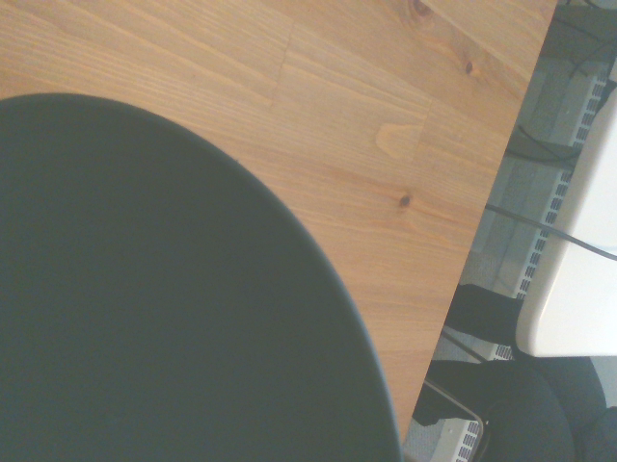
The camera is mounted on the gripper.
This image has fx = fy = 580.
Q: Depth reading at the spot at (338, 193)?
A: about 36.4 centimeters
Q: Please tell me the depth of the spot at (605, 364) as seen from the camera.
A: about 157.5 centimeters
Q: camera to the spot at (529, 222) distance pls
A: about 57.8 centimeters
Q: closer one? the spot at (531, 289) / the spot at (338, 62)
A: the spot at (338, 62)
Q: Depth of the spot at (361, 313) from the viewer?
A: about 41.8 centimeters
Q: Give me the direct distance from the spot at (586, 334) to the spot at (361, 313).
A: about 35.8 centimeters
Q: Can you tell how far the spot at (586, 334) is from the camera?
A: about 64.8 centimeters
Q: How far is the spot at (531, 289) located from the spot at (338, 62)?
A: about 36.8 centimeters
